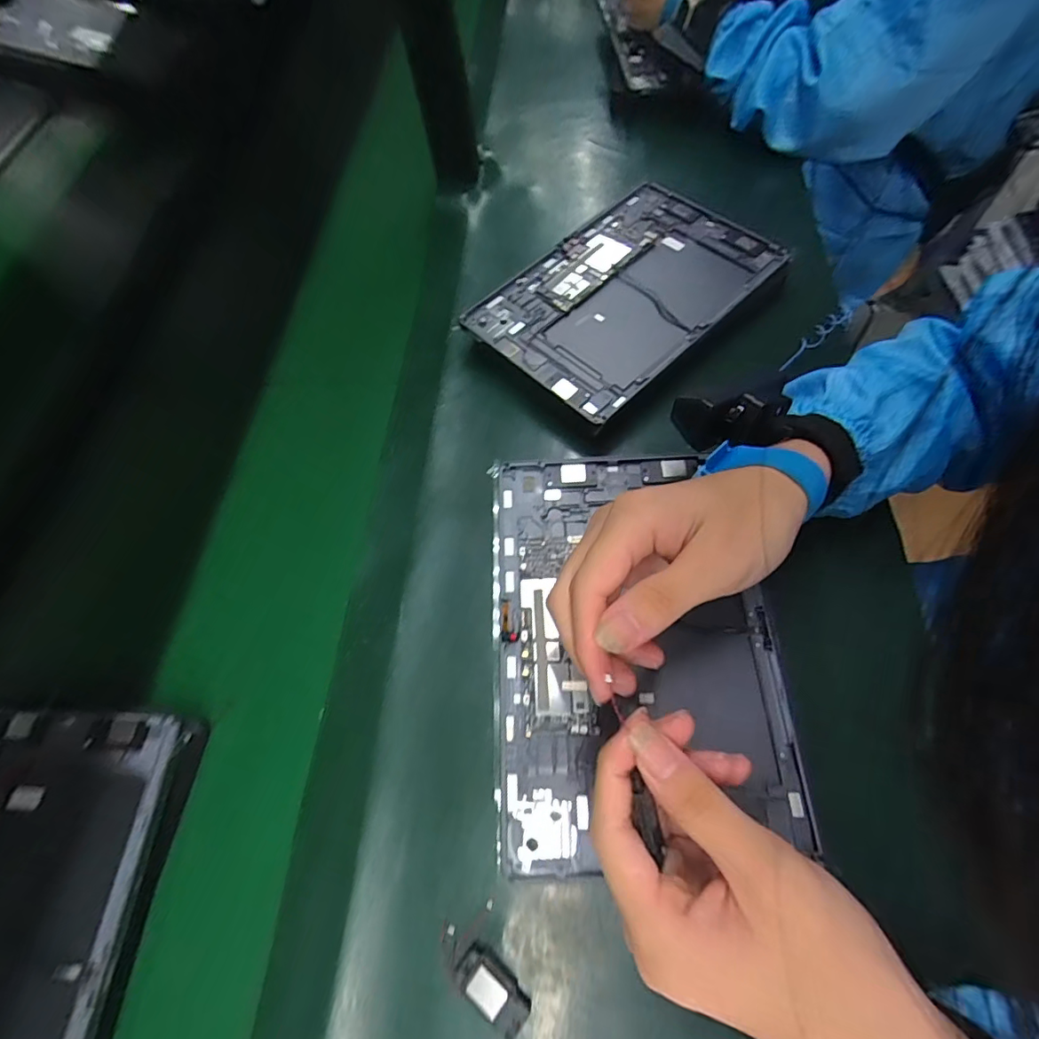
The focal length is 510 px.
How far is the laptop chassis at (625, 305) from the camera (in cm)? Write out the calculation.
Edges: (459, 323), (791, 257)
Physical span ~ 28.9 cm
Span in the image = sqrt((791 - 459)**2 + (323 - 257)**2) = 338 px
Depth = focal length * physical span / span in the image = 510 * 28.9 / 338 = 43.6 cm
